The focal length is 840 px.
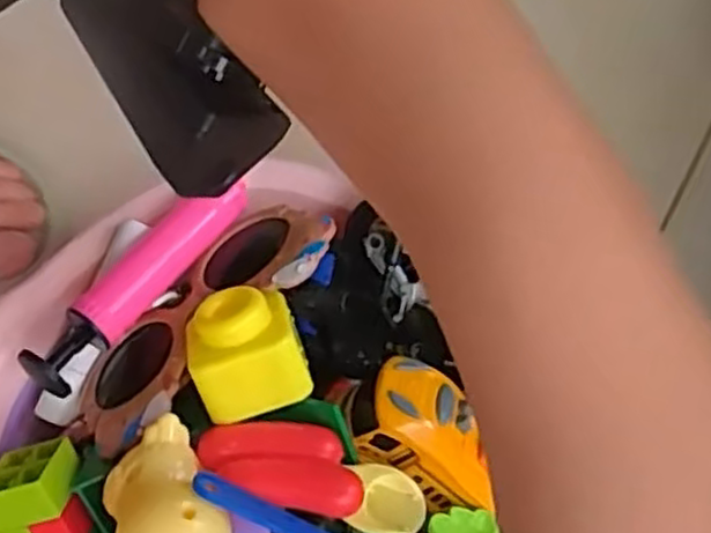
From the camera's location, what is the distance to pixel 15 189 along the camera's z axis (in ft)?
1.55

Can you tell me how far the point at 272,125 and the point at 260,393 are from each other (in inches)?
5.58

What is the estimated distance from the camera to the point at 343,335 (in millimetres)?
390

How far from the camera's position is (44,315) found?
1.240 ft

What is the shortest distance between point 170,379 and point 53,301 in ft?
0.26

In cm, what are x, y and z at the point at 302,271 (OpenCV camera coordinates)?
(-2.3, 0.2, 35.2)

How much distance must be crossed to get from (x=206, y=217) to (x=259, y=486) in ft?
0.41

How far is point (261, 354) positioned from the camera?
32.8 cm

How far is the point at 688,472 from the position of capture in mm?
129

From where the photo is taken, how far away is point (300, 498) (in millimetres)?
318

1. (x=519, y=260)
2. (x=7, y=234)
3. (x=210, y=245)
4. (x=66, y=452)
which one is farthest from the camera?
(x=7, y=234)

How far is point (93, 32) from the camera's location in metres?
0.22

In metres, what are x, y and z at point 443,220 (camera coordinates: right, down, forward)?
(0.014, -0.008, 0.143)

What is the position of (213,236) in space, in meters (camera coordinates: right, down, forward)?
(-0.066, -0.014, 0.380)

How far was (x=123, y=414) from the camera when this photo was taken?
34.2 centimetres

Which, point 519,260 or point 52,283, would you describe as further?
point 52,283

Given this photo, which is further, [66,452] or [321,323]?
[321,323]

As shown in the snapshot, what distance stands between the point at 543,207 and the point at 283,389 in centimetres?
21.6

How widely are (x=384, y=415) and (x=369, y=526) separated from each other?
0.04 m

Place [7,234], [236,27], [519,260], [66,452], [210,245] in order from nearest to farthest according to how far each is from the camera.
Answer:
[519,260] → [236,27] → [66,452] → [210,245] → [7,234]

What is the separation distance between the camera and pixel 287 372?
0.33 m

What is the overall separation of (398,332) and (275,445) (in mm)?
88

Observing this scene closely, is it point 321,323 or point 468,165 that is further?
point 321,323
